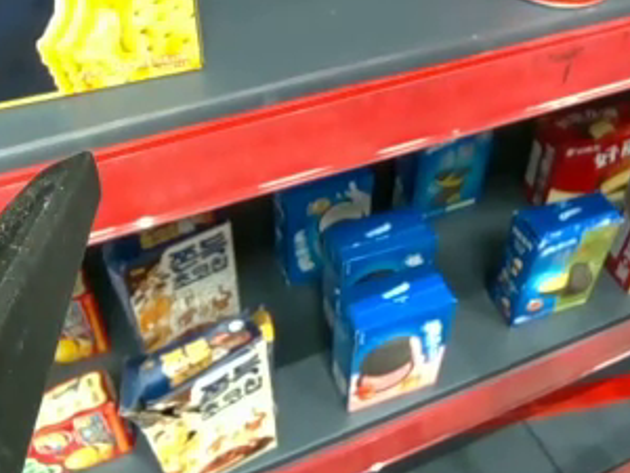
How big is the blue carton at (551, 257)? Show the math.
Actual size ≈ 14.2 cm
Edges: (524, 321), (577, 197)
Apparent size = √((577 − 524)² + (321 − 197)²) = 135 px
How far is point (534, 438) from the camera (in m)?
1.039
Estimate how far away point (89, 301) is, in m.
0.638
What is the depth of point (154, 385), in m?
0.502
